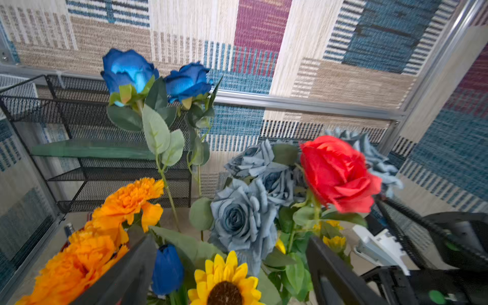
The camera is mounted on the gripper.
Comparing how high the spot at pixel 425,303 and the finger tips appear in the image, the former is lower.
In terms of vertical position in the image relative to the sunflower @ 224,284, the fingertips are further up.
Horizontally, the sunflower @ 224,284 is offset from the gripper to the left.
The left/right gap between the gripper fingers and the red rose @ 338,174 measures 10 centimetres to the right.
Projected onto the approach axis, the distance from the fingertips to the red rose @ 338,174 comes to 7 centimetres.
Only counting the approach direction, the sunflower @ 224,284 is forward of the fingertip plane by 3 centimetres.
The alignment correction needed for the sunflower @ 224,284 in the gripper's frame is 1 centimetre to the left and 10 centimetres down.
